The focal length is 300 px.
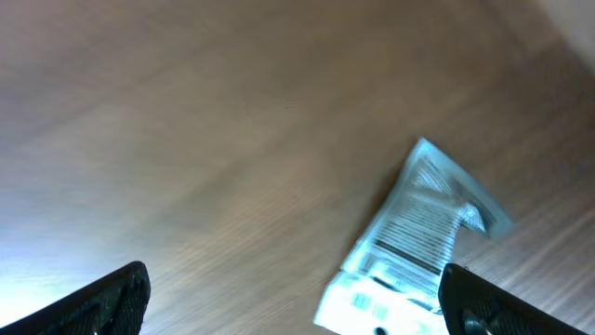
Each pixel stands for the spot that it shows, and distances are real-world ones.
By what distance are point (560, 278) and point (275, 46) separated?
0.881 ft

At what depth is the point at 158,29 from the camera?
229mm

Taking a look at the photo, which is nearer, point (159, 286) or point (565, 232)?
point (159, 286)

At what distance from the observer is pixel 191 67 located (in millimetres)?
226

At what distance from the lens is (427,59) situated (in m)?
0.237

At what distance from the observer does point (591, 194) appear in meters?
0.225

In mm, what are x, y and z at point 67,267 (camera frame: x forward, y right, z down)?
(199, -152, 67)

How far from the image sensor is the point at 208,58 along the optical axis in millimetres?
227

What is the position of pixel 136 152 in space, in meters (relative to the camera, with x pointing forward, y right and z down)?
(0.213, -0.113, -0.010)

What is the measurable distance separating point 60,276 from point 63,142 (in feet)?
0.300

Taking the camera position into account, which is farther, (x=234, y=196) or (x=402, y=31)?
(x=402, y=31)

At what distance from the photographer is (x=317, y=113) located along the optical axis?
0.224m

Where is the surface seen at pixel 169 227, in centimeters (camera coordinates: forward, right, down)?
(20.6, -8.6, 4.2)

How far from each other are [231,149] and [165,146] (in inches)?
1.85

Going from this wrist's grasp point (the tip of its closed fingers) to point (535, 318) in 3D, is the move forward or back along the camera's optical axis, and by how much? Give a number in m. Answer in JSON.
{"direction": "back", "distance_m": 0.034}

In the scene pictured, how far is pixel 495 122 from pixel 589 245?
11.0 centimetres

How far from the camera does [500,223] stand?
21.8cm

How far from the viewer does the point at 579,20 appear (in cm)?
25.0

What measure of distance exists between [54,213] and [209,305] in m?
0.124

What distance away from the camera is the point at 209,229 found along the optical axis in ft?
0.679

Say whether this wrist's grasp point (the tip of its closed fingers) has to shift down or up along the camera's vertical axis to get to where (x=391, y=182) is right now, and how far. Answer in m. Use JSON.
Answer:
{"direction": "up", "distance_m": 0.023}

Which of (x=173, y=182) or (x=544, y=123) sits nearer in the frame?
(x=173, y=182)

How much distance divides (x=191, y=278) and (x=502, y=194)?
9.11 inches

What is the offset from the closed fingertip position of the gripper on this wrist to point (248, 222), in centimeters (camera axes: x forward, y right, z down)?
(11.4, -3.2, 0.4)

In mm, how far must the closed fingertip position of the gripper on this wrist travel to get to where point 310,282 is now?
119

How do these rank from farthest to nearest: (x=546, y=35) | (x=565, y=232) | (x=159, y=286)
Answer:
(x=546, y=35) > (x=565, y=232) > (x=159, y=286)

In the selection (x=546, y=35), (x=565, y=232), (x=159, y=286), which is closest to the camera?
(x=159, y=286)
